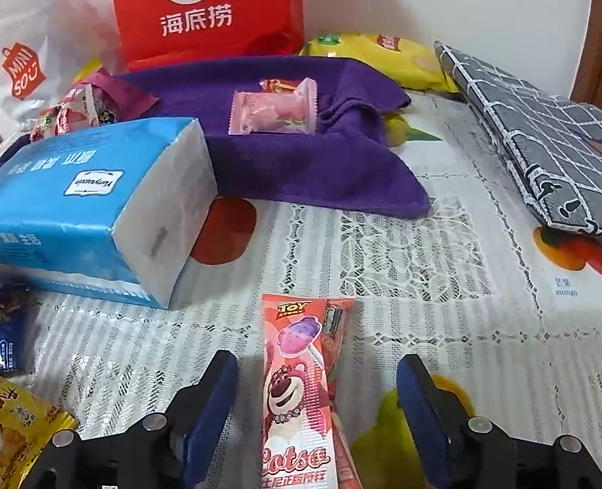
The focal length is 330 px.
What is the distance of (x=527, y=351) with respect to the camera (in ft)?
0.375

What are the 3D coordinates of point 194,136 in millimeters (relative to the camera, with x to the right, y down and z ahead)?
(-53, -54, 152)

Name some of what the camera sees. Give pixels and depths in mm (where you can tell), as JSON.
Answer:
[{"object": "Lotso stick", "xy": [298, 441], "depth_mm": 75}, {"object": "counter", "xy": [498, 340], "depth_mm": 120}, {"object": "pink sachet", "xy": [274, 114], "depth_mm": 222}, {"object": "blue wrapper", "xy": [0, 335]}]

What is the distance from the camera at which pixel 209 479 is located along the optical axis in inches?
3.43

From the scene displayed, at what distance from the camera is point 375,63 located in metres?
0.323

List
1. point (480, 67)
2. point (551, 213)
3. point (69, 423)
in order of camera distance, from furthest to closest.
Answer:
point (480, 67)
point (551, 213)
point (69, 423)

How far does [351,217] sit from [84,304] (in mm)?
150

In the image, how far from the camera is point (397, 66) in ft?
1.056

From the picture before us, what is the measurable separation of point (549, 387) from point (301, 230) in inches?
5.65

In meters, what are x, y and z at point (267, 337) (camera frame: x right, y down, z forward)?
(-0.012, 0.033, 0.112)

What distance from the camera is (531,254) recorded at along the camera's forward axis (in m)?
0.152

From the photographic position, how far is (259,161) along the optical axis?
175 millimetres

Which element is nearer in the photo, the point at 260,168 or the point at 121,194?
the point at 121,194

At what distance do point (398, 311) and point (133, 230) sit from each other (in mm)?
111

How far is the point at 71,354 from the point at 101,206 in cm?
7.5

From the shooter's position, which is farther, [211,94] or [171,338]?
[211,94]

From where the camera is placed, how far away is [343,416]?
0.342 feet

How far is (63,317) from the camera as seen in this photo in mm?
136
